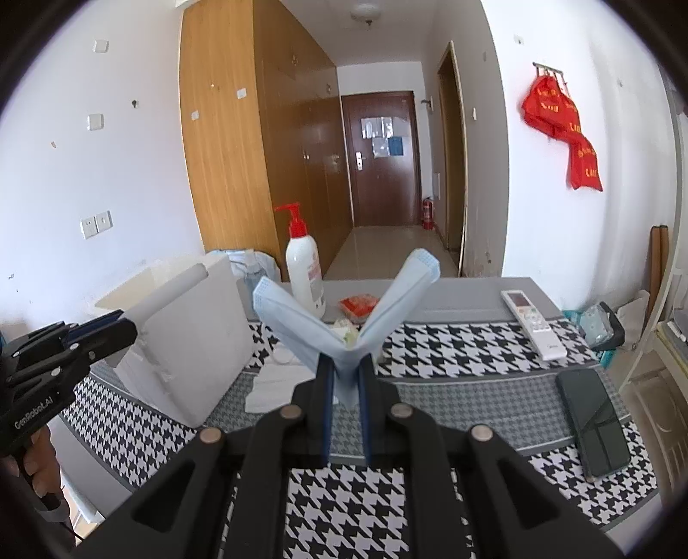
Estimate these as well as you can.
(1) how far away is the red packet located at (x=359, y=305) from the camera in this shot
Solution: About 44.2 centimetres.
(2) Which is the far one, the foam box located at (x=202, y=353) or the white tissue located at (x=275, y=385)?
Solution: It would be the white tissue.
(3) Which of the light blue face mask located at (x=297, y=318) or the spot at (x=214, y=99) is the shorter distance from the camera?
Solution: Pretty sure it's the light blue face mask located at (x=297, y=318).
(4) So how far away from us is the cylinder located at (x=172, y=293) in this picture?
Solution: Looks like 16.0 centimetres.
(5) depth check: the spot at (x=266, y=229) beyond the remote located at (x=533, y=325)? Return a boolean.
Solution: true
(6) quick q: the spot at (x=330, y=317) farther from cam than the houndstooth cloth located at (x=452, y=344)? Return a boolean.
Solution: true
